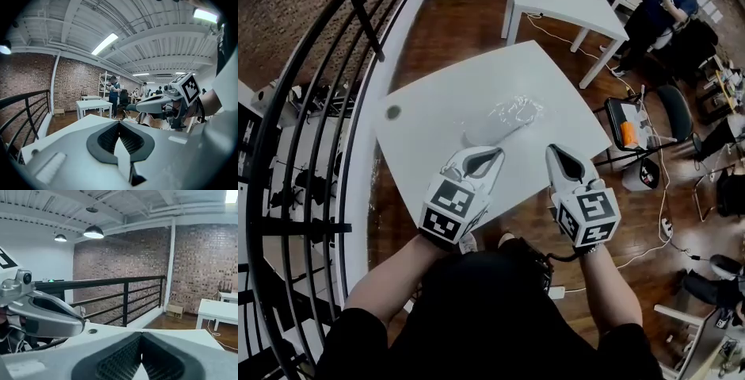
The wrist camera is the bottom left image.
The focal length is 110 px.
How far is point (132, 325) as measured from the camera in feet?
6.088

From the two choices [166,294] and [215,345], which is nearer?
[215,345]

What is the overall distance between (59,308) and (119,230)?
4.019m

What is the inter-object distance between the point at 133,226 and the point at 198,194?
212.4 cm

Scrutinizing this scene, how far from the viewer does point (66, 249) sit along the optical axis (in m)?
5.661

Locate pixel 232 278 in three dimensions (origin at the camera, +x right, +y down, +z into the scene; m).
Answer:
(2.447, -0.107, 1.600)

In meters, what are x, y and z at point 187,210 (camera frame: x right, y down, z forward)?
(1.461, -1.678, 1.805)

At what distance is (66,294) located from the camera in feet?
20.329

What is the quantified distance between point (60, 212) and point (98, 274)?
109.18 inches

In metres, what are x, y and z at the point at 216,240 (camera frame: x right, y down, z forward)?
(2.194, -1.032, 1.758)

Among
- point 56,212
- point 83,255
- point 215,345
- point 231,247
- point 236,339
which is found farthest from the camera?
point 83,255

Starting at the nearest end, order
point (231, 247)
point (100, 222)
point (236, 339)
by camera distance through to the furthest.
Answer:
point (236, 339) < point (231, 247) < point (100, 222)

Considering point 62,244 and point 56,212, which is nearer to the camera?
point 56,212

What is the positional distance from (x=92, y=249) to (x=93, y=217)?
56.07 inches

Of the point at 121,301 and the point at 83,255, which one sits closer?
the point at 121,301

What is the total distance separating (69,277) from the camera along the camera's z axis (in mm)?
6208

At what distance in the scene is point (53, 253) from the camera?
5.228 metres

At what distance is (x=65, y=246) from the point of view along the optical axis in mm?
5586

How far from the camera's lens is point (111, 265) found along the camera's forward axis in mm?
4109

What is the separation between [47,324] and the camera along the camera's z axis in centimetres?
13.1

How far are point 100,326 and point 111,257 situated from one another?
11.821 feet

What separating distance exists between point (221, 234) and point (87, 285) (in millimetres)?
2909

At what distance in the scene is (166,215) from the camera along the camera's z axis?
2400 mm
